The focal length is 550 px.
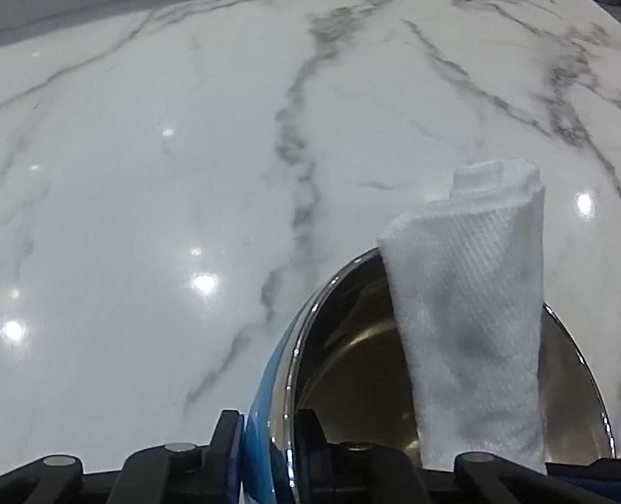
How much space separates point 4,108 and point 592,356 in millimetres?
406

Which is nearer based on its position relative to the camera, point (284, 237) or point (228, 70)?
point (284, 237)

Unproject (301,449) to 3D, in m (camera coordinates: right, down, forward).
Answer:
(-0.002, 0.043, 0.115)

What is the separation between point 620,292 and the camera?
27.7 cm

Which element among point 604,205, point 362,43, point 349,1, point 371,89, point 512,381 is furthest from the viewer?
point 349,1

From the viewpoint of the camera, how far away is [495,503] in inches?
3.08

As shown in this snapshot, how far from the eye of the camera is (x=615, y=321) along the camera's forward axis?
0.871 feet

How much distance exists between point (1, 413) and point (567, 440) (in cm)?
23.5

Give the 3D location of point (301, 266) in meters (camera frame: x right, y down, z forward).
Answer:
(-0.004, 0.007, 0.274)

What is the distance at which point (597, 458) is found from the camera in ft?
0.548

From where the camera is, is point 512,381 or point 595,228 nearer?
point 512,381

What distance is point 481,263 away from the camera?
0.144 metres

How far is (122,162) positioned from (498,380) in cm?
25.0

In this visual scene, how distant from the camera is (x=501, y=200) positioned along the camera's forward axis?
0.474 ft

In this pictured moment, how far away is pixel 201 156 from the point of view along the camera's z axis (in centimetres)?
31.9

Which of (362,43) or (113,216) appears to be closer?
(113,216)

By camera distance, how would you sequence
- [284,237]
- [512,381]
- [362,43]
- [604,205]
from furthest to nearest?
[362,43], [604,205], [284,237], [512,381]

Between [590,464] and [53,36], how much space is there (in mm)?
471

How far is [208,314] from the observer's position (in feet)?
0.835

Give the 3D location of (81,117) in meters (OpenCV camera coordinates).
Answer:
(-0.150, -0.092, 0.339)

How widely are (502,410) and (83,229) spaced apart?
0.229 metres

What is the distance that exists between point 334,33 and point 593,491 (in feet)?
1.219

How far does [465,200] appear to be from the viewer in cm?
14.9
